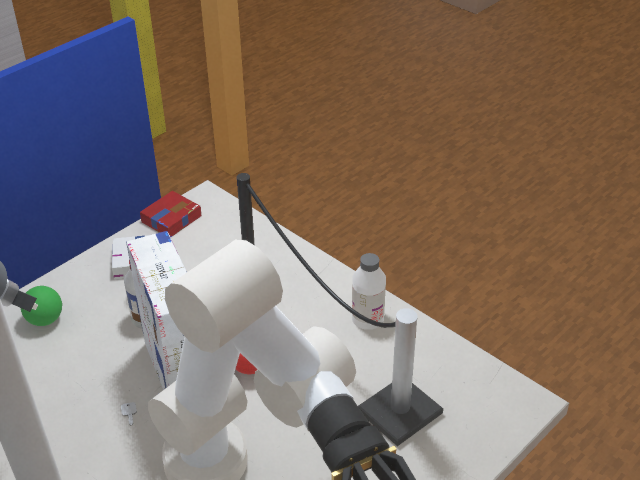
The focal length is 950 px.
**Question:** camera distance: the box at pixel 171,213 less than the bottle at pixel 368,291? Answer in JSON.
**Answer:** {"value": false}

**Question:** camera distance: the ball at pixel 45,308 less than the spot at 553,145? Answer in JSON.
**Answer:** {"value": true}

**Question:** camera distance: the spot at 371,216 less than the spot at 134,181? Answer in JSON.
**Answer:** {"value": false}

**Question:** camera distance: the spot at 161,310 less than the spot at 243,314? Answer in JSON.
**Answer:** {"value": false}

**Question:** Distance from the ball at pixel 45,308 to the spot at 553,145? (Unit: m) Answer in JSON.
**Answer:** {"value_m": 1.94}

